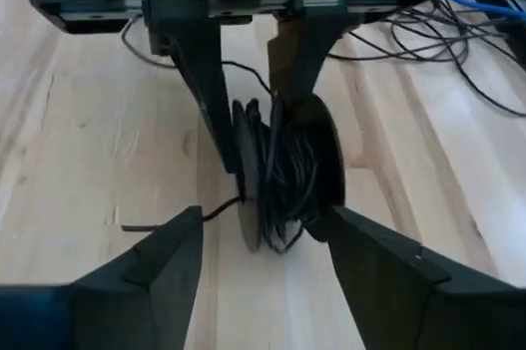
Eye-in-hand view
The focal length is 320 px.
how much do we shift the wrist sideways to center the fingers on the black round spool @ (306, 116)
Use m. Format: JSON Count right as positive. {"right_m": 0.020}
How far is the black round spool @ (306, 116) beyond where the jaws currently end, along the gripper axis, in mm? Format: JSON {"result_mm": 42}
